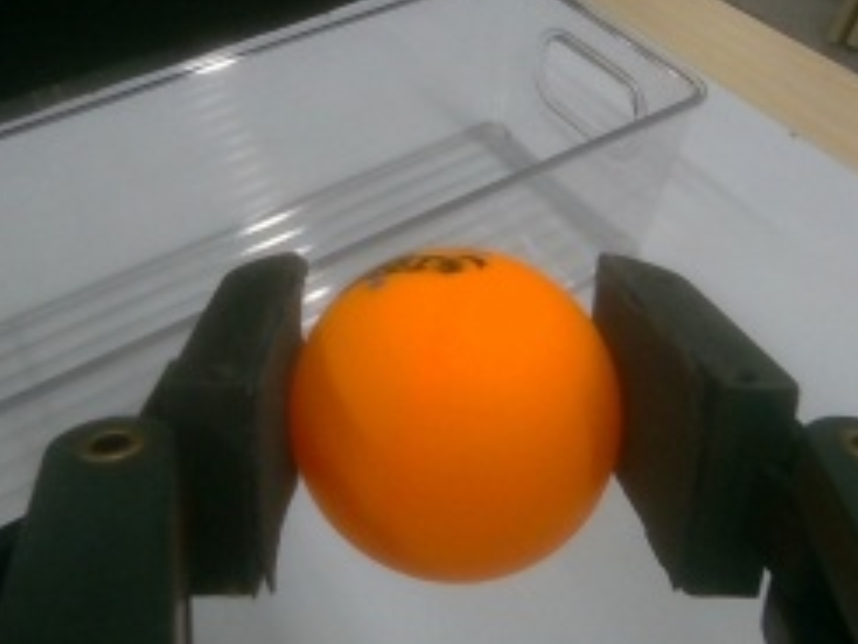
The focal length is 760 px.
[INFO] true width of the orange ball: 3.5 cm
